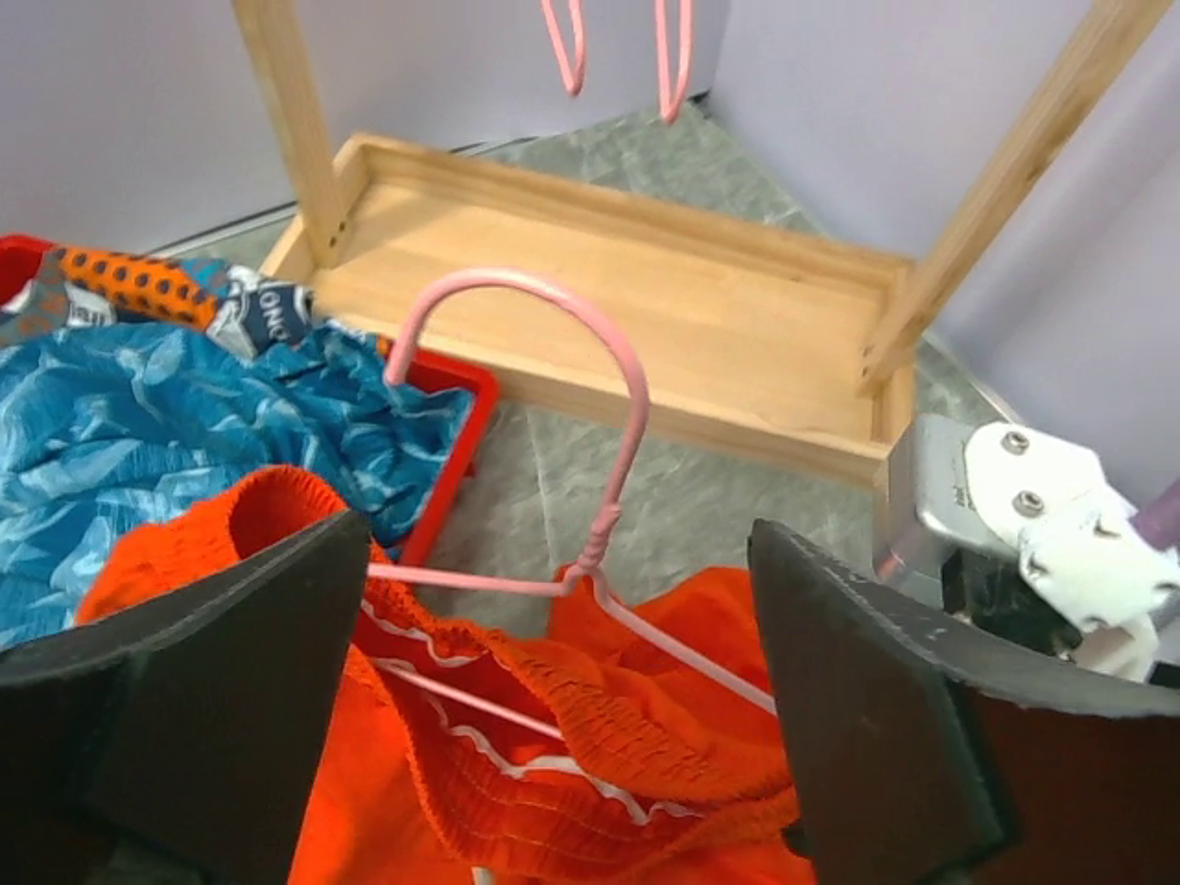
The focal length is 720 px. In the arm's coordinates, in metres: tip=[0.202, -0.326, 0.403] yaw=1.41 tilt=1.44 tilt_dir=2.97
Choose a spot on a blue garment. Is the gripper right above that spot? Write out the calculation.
Blue garment: pixel (129, 423)
Going straight down, the gripper lands at: (529, 720)
Gap right in the image ~ -0.262 m
Gap up in the image ~ 0.185 m
Image right, in the arm's axes = (cos(yaw), sin(yaw)) = (cos(1.41), sin(1.41)) = (0.160, 0.987)
Image up, in the arm's axes = (-sin(yaw), cos(yaw)) = (-0.987, 0.160)
Move = gap right * image right + gap up * image up = -0.262 * (0.160, 0.987) + 0.185 * (-0.987, 0.160) = (-0.225, -0.229) m
Target = tip + move = (0.202, -0.326) + (-0.225, -0.229) = (-0.023, -0.555) m
Length of the move = sqrt((-0.225)**2 + (-0.229)**2) = 0.321 m
Lined up (within 0.02 m)? 0.321 >= 0.02, so no
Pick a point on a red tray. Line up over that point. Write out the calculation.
Red tray: pixel (432, 373)
Going straight down, the gripper lands at: (529, 720)
Gap right in the image ~ -0.086 m
Gap up in the image ~ 0.276 m
Image right, in the arm's axes = (cos(yaw), sin(yaw)) = (cos(1.41), sin(1.41)) = (0.160, 0.987)
Image up, in the arm's axes = (-sin(yaw), cos(yaw)) = (-0.987, 0.160)
Move = gap right * image right + gap up * image up = -0.086 * (0.160, 0.987) + 0.276 * (-0.987, 0.160) = (-0.286, -0.041) m
Target = tip + move = (0.202, -0.326) + (-0.286, -0.041) = (-0.084, -0.367) m
Length of the move = sqrt((-0.286)**2 + (-0.041)**2) = 0.289 m
Lined up before moving (within 0.02 m)? 0.289 >= 0.02, so no
